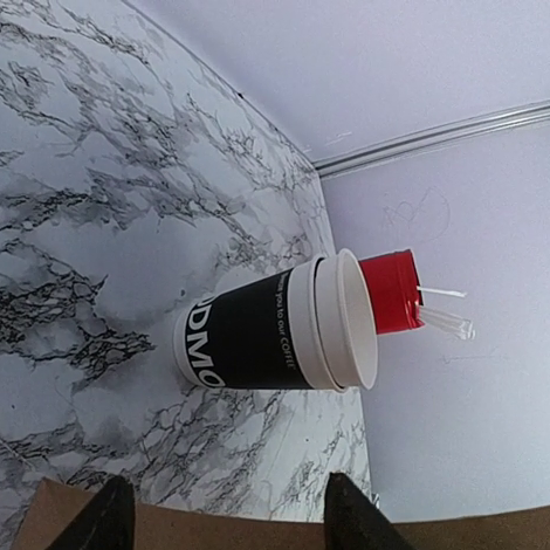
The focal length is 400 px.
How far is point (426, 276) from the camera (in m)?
0.725
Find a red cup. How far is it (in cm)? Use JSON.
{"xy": [390, 274], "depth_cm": 47.2}
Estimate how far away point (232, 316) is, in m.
0.250
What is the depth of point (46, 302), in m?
0.193
